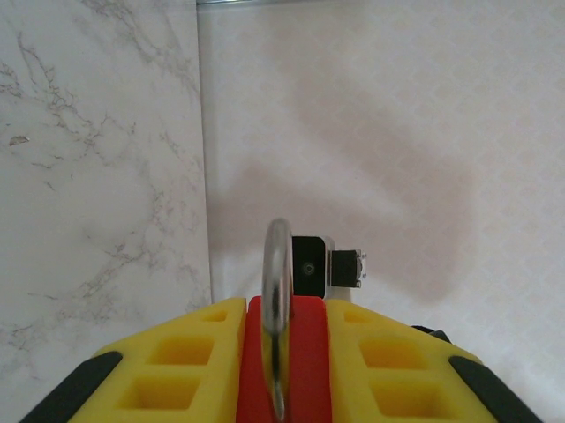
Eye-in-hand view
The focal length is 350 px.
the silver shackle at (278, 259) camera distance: 6.5 centimetres
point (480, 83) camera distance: 65.0 centimetres
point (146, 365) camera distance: 6.2 centimetres
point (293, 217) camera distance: 66.1 centimetres
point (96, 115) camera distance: 27.7 centimetres
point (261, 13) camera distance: 66.6 centimetres
